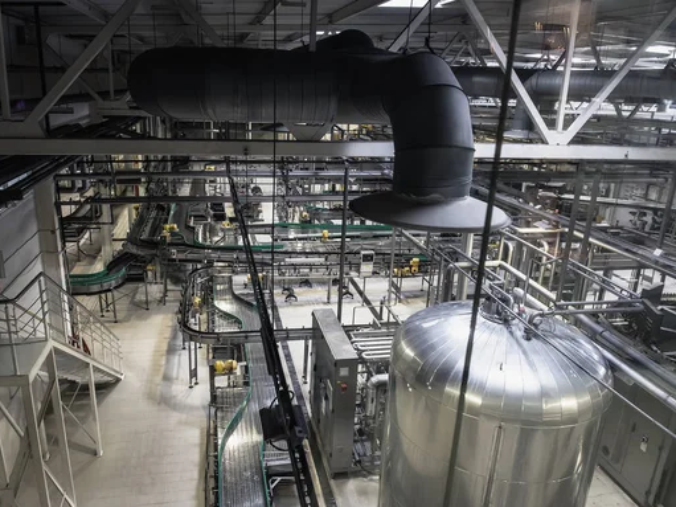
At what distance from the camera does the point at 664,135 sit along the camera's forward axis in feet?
22.2

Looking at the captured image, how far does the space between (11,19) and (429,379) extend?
23.1 feet

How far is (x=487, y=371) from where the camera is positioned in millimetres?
3921

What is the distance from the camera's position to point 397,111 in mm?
3179

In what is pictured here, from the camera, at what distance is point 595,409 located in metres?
3.91

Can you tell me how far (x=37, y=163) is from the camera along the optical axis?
5585 mm

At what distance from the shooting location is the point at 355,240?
38.8ft

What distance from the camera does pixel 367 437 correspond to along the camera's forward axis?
7.47 metres

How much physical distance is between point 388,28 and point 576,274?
16.0 ft

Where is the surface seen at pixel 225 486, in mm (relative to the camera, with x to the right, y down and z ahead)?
(-1398, 2888, 6226)

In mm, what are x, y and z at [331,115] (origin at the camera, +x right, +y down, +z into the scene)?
(-55, -1094, 4030)

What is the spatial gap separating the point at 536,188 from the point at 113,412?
837 centimetres

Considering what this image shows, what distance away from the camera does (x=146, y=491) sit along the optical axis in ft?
21.6

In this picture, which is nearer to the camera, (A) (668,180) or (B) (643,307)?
(B) (643,307)

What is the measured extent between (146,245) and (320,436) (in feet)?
19.8

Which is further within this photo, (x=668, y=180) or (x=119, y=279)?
(x=119, y=279)

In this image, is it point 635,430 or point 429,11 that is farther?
point 635,430

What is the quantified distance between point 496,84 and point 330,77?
3877 mm

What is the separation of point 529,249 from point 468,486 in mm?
5326

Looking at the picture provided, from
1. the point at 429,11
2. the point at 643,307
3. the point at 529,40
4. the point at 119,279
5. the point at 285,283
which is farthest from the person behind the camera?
the point at 285,283

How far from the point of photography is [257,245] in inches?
471

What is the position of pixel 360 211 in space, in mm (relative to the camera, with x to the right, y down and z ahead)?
(105, -200, 2402)

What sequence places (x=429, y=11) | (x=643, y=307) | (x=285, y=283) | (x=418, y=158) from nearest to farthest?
(x=418, y=158)
(x=429, y=11)
(x=643, y=307)
(x=285, y=283)
